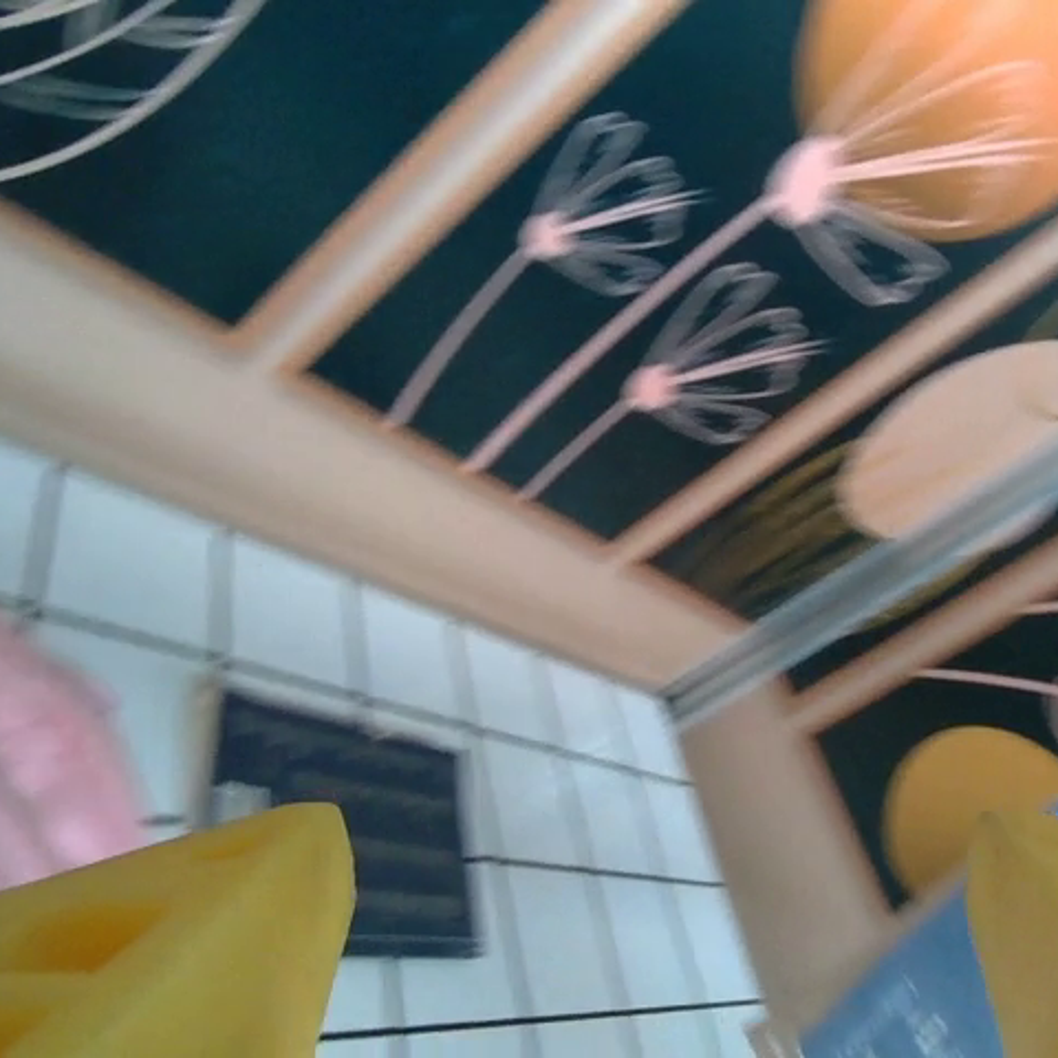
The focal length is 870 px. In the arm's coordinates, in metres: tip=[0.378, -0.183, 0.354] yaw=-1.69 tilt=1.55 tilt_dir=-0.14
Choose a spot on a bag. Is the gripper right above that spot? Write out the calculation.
Bag: at (23, 750)
Going straight down, the gripper lands: left of the picture
Error right in the picture ~ -0.038 m, ignoring height (the point only appears right of the landing spot because of the viewpoint)
Error up in the picture ~ 0.157 m
Picture right, in the arm's axes = (cos(yaw), sin(yaw)) = (cos(-1.69), sin(-1.69)) = (-0.119, -0.993)
Picture up, in the arm's axes = (-sin(yaw), cos(yaw)) = (0.993, -0.119)
Move = error right * picture right + error up * picture up = -0.038 * (-0.119, -0.993) + 0.157 * (0.993, -0.119) = (0.160, 0.019) m
Target = tip + move = (0.378, -0.183) + (0.160, 0.019) = (0.538, -0.164) m
Length of the move = sqrt(0.160**2 + 0.019**2) = 0.161 m
Lined up (within 0.02 m)? 0.161 >= 0.02, so no
